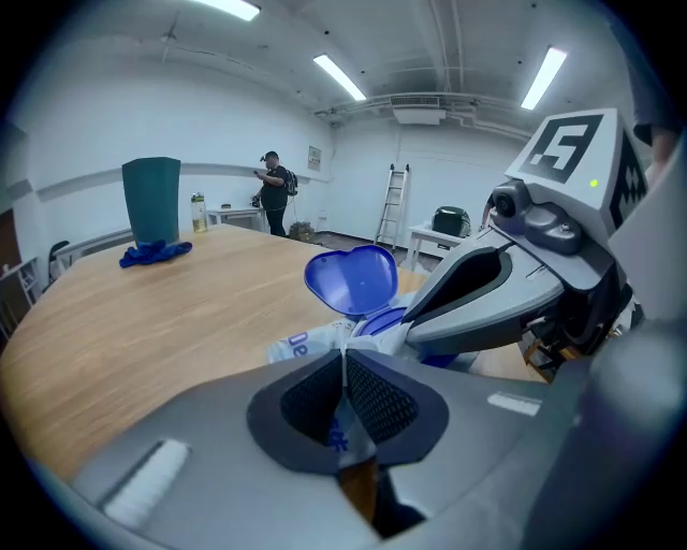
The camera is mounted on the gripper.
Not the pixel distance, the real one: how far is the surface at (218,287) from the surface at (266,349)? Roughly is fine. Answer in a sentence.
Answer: A straight line from the surface at (218,287) to the surface at (266,349) would be 15 cm long.
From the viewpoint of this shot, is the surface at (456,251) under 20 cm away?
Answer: Yes.
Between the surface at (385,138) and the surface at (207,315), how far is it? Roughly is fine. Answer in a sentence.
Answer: The 3D distance between the surface at (207,315) and the surface at (385,138) comes to 428 cm.
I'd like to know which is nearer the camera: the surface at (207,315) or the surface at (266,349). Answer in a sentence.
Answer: In this photo, of the surface at (207,315) and the surface at (266,349), the one closer to the camera is the surface at (266,349).
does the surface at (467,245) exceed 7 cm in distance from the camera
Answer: Yes.
